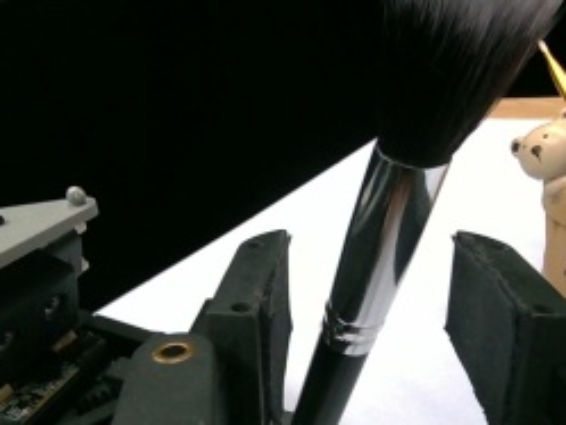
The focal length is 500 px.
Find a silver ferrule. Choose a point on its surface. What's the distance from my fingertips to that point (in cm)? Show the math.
Where the fingertips would meet: pixel (368, 283), depth: about 11.2 cm
Silver ferrule: pixel (401, 187), depth: about 8.3 cm
Ahead = object depth - fingertip depth = 8.3 - 11.2 = -2.9 cm
Right of the fingertips: about 0.3 cm
Down from the fingertips: about -1.8 cm
Distance = sqrt(ahead^2 + right^2 + down^2) = sqrt((-2.9)^2 + 0.3^2 + (-1.8)^2) = 3.4 cm
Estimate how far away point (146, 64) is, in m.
0.841
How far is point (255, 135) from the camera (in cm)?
98.9
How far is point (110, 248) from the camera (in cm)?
87.5
